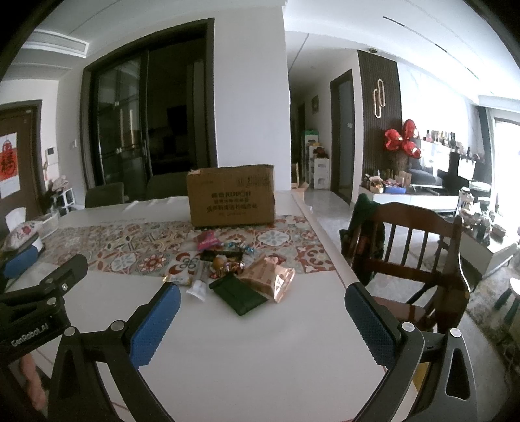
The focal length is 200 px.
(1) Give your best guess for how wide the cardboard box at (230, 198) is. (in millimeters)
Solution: about 159 mm
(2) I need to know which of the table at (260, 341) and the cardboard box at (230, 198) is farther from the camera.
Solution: the cardboard box
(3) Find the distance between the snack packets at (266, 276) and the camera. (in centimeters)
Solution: about 30.6 cm
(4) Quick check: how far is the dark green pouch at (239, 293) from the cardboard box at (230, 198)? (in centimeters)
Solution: about 28.1 cm
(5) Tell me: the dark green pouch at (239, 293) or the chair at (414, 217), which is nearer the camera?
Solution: the dark green pouch
